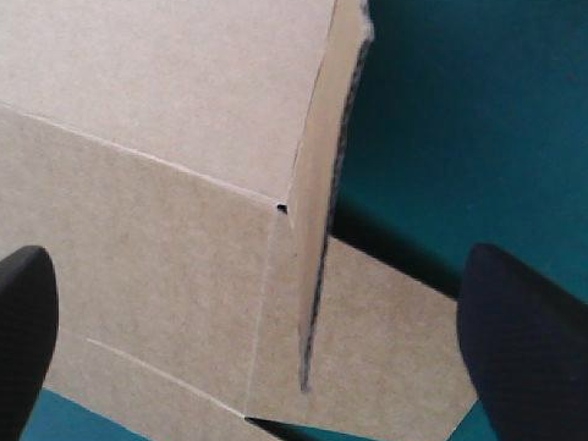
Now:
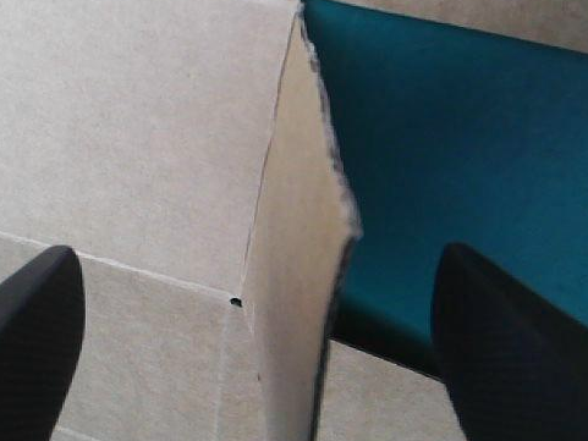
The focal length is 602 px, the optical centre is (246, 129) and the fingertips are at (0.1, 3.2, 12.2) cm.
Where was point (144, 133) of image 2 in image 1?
[217, 50]
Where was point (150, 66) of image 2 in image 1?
out of view
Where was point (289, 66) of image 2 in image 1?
out of view
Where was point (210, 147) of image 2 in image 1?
[271, 64]
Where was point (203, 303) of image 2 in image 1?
[253, 209]
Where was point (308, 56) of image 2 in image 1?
out of view
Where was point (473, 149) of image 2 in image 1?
[501, 76]
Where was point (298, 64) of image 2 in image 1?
out of view
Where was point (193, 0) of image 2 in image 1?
out of view
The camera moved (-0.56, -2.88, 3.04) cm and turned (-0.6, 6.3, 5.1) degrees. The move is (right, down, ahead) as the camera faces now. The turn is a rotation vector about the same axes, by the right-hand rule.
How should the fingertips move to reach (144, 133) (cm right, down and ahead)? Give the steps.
In image 1: (217, 50)
Lens distortion: small
With the camera's turn undone = (217, 50) rotated by (0.6, -6.3, -5.1) degrees = (143, 48)
Parallax in y = 48 - 133 = -85 px
Pixels from centre = 48 - 129 = -81 px
Depth = (focal length × move down - pixels from centre × move ahead) / parallax = (602 × (-2.88) - (-81) × 3.04) / (-85) = (-1733.76 - (-246.24)) / (-85) = -1487.52 / (-85) = 17.5 cm
Right of the camera = (x - centre x) × depth / focal length = (144 - 246) × 17.5 / 602 = -3.0 cm
Down from the camera = (y - centre y) × depth / focal length = (133 - 129) × 17.5 / 602 = 0.1 cm
From the fingertips = (right, down, depth) - fingertips = (-3.0, 0.1, 17.5) - (0.1, 3.2, 12.2) = (-3.1, -3.1, 5.3) cm
Between the fingers? no
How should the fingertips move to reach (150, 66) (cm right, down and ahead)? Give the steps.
In image 1: out of view, so can't triangulate
Estimated depth ≈ 16.2 cm
Right of the camera = (x - centre x) × depth / focal length = (150 - 246) × 16.2 / 602 = -2.6 cm
Down from the camera = (y - centre y) × depth / focal length = (66 - 129) × 16.2 / 602 = -1.7 cm
From the fingertips = (right, down, depth) - fingertips = (-2.6, -1.7, 16.2) - (0.1, 3.2, 12.2) = (-2.7, -4.9, 4.0) cm
Between the fingers? no
